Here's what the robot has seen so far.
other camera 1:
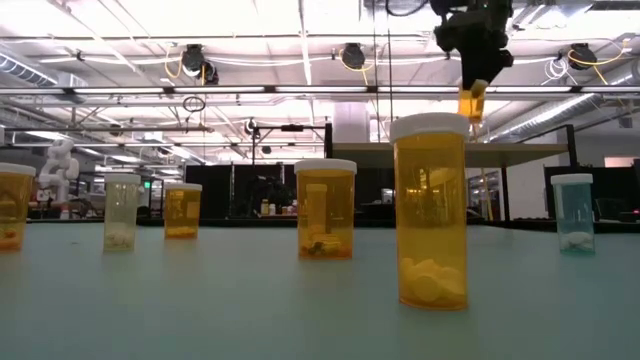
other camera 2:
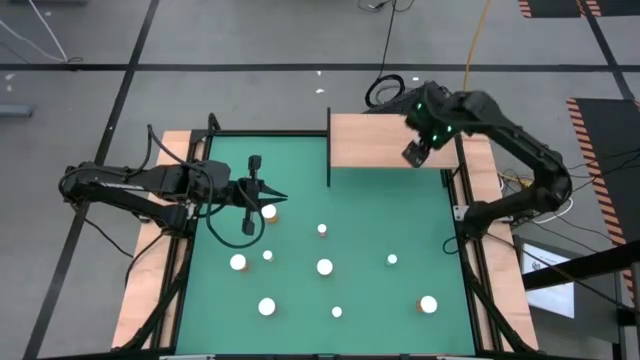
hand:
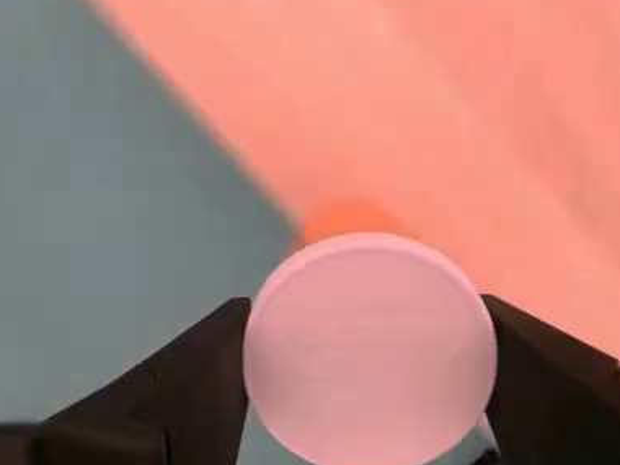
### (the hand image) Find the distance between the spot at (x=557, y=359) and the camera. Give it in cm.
7.5 centimeters.

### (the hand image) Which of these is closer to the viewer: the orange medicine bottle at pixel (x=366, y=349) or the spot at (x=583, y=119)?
The orange medicine bottle at pixel (x=366, y=349).

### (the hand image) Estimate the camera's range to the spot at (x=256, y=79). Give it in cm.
18.9 centimeters.

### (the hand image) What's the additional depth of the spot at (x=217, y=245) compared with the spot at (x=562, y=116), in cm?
15.9 centimeters.

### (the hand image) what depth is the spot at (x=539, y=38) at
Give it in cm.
18.3 centimeters.

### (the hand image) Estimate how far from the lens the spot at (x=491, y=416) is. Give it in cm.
9.4 centimeters.

